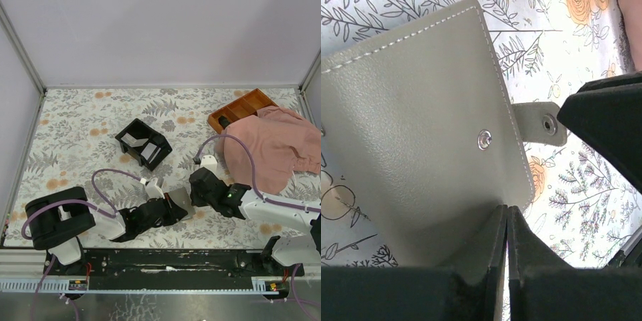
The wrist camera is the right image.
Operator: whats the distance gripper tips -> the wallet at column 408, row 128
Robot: 66 mm
